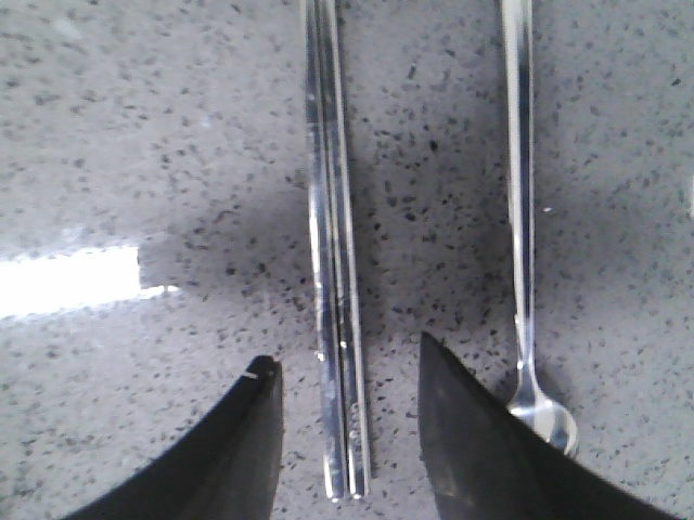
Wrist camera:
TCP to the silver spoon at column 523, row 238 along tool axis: 5 centimetres.
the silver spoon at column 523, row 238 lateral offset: Right: 5 centimetres.
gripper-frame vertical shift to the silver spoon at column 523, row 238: Up: 2 centimetres.
